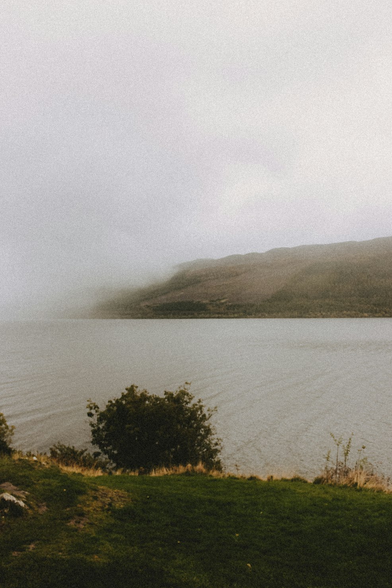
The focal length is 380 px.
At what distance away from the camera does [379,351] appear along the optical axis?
2708 inches

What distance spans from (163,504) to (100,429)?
1059cm

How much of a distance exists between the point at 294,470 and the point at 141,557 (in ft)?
42.7

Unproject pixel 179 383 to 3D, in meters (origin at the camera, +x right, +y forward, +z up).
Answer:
(-1.84, 40.85, -9.90)

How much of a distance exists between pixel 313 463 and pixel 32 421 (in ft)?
63.4

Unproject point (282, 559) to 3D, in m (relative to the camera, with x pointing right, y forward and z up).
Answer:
(1.78, 7.65, -5.49)

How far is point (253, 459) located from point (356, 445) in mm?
7062

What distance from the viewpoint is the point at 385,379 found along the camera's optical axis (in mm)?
43006

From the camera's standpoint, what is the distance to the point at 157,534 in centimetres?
851

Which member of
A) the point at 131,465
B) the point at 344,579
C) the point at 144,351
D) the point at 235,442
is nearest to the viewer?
the point at 344,579

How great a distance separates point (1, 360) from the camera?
58.9m

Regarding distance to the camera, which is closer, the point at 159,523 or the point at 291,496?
the point at 159,523

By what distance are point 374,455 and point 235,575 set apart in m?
17.6

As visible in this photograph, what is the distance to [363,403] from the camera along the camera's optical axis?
3266 centimetres

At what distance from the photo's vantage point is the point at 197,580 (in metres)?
6.68

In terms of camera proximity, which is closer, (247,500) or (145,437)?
(247,500)

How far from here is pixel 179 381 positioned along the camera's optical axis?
137 ft

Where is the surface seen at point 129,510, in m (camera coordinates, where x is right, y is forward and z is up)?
(-1.71, 9.59, -5.58)

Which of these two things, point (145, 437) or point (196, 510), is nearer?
point (196, 510)

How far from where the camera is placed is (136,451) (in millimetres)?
18460

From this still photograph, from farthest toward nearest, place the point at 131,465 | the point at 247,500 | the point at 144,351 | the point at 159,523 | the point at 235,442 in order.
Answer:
the point at 144,351, the point at 235,442, the point at 131,465, the point at 247,500, the point at 159,523

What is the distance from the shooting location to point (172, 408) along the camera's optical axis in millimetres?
19261

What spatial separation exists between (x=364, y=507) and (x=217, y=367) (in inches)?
1617
